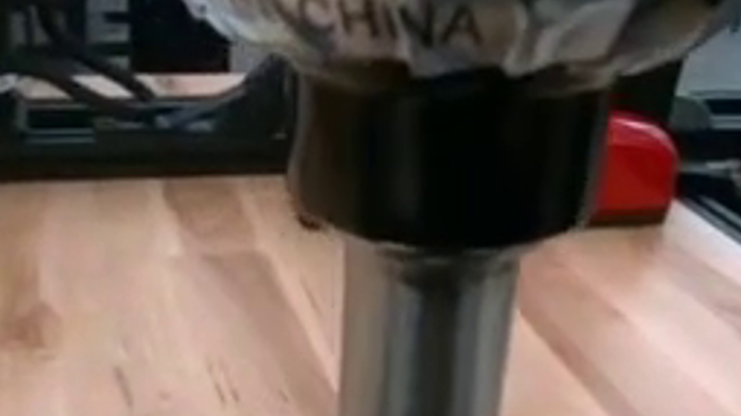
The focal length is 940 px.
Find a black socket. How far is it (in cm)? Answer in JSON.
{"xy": [446, 164], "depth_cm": 5.8}
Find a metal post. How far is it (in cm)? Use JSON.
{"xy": [425, 301], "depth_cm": 6.3}
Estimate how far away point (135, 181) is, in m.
0.475
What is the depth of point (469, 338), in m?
0.064
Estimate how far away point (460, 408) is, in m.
0.065
